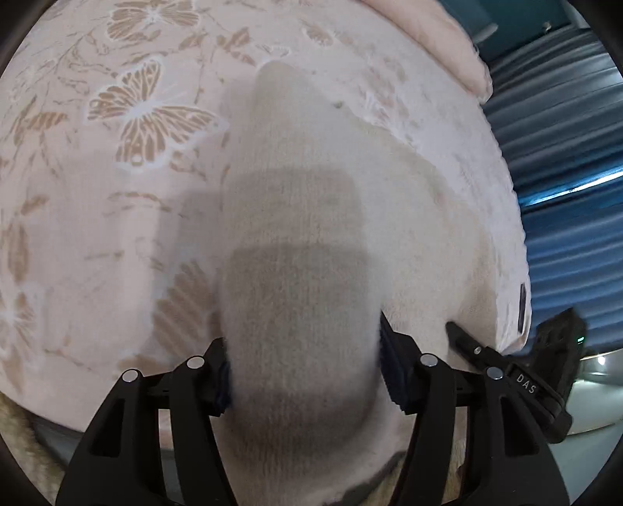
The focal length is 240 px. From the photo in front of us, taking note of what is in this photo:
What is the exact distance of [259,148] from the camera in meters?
0.126

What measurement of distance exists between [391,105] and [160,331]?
35.1 cm

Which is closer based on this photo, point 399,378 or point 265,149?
point 399,378

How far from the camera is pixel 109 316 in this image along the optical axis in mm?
89

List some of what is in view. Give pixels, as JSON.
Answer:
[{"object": "cream knit garment", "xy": [295, 217]}]

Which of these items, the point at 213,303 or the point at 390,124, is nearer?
the point at 213,303

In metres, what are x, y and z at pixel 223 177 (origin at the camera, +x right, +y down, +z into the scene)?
(-0.052, -0.046, 0.132)

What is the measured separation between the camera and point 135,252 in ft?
0.327

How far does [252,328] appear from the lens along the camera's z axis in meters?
0.087

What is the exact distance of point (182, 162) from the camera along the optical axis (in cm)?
11.9

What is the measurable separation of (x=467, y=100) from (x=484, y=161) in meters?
0.557

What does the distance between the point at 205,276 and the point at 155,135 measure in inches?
3.65

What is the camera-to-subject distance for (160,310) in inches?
4.17

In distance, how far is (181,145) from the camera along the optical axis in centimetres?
11.9

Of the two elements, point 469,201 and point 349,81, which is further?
point 469,201

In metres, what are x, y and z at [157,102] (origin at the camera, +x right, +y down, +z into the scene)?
(-0.103, -0.102, 0.112)

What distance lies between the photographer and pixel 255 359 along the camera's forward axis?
8.0 cm

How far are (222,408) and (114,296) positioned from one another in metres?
0.084
